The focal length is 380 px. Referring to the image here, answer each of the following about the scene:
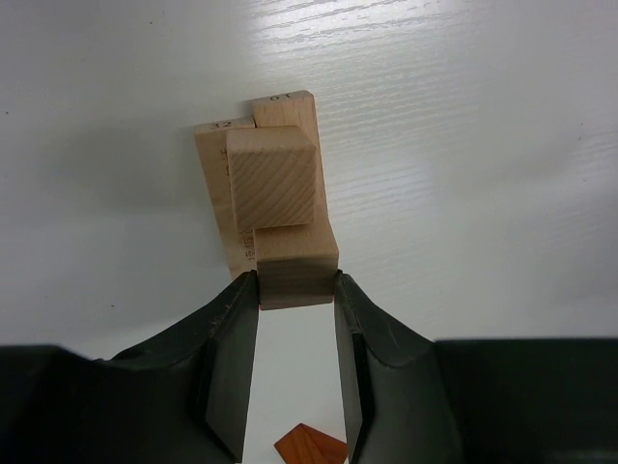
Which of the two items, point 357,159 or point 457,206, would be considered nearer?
point 357,159

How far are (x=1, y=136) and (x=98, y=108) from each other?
3.8 centimetres

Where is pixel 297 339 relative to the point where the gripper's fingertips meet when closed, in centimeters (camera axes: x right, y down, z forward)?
(-0.2, 4.6, 7.9)

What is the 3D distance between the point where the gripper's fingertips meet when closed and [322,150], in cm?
6.3

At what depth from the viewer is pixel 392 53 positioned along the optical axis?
0.524 ft

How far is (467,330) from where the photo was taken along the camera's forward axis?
10.11 inches

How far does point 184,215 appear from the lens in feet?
0.575

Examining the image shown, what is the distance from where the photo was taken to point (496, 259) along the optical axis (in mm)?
230

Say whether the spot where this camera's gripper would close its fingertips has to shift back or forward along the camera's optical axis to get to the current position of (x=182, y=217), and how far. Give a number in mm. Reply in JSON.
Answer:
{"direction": "forward", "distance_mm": 26}

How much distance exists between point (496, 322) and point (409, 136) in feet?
0.512

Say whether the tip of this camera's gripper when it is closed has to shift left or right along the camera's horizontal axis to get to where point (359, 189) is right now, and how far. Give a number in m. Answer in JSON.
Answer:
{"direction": "right", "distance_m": 0.030}

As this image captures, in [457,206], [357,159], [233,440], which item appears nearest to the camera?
[233,440]

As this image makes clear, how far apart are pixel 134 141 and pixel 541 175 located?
0.206 meters

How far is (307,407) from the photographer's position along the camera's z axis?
0.261 m

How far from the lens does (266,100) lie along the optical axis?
0.152 metres

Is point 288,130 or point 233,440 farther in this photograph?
point 288,130

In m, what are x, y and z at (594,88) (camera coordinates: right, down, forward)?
(0.141, -0.072, 0.187)

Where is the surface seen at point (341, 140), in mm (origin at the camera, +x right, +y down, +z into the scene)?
(13, -42, 174)

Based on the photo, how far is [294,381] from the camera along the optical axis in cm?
24.5

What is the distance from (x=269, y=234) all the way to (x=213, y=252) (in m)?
0.056

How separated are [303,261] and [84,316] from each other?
129mm

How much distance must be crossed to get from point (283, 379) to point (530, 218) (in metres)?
0.180

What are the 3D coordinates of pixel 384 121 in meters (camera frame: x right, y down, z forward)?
(0.033, -0.051, 0.174)

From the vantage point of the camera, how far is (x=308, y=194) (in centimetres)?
13.7

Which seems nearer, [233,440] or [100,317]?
[233,440]

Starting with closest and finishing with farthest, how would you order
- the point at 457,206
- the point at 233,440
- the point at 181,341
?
the point at 181,341 → the point at 233,440 → the point at 457,206

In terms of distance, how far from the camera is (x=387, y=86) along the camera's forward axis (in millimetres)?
166
